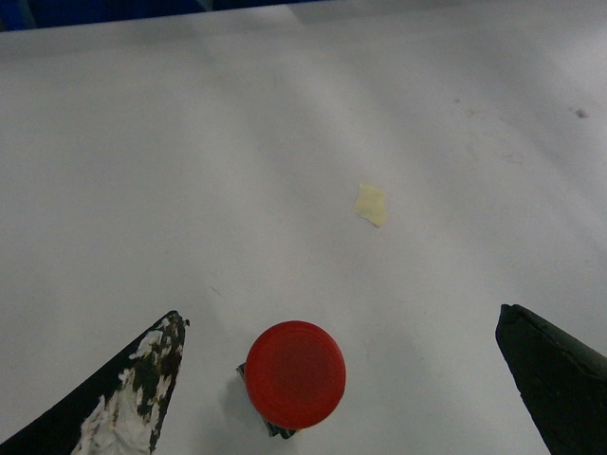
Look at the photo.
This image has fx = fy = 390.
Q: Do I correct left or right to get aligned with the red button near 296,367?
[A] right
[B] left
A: [B] left
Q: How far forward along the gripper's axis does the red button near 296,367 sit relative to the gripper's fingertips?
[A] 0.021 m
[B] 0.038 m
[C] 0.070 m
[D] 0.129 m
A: [A] 0.021 m
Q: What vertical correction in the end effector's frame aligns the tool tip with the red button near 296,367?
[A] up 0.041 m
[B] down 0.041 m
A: [B] down 0.041 m
